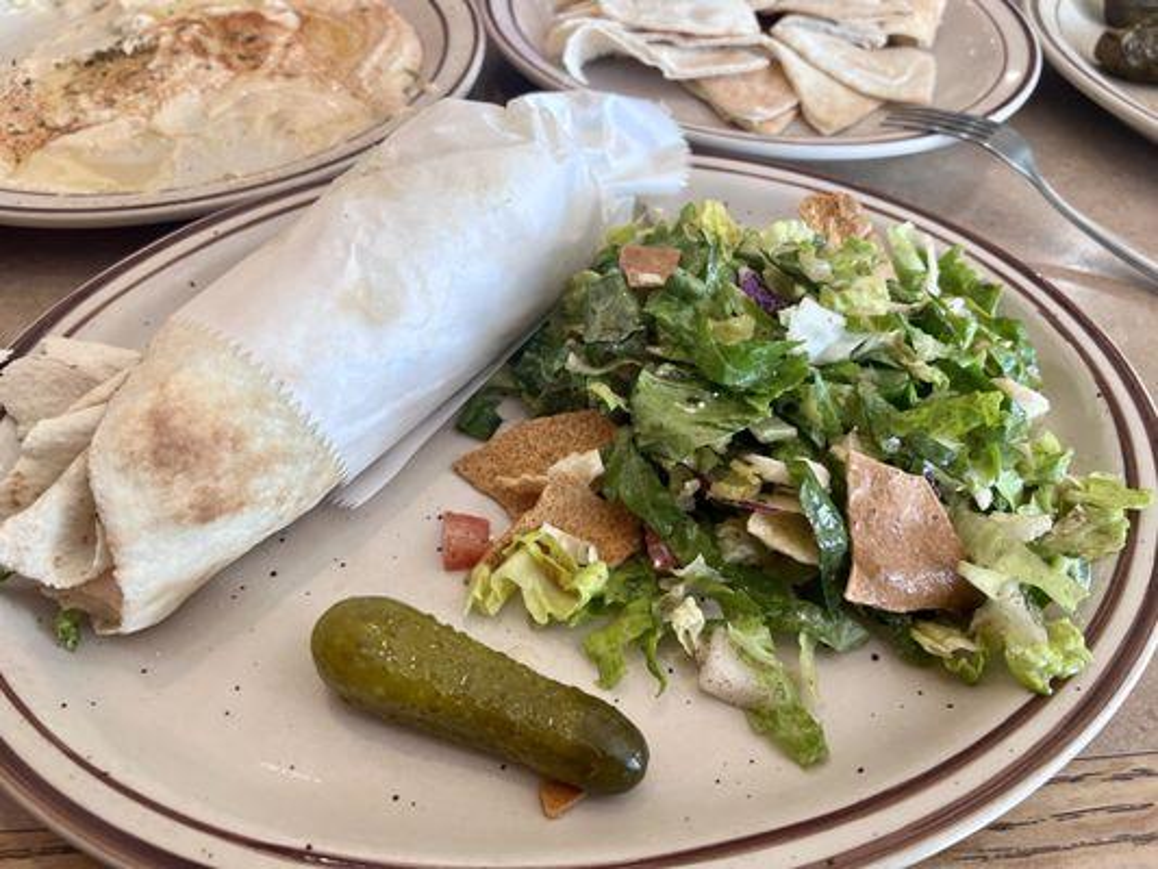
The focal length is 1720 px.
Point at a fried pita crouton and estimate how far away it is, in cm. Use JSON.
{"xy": [531, 455], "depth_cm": 47.4}
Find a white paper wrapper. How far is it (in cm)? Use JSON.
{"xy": [437, 257], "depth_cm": 47.2}
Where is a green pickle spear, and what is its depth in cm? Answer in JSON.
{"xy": [472, 694], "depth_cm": 39.9}
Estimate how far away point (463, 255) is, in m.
0.477
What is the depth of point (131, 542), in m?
0.413
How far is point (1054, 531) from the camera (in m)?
0.440
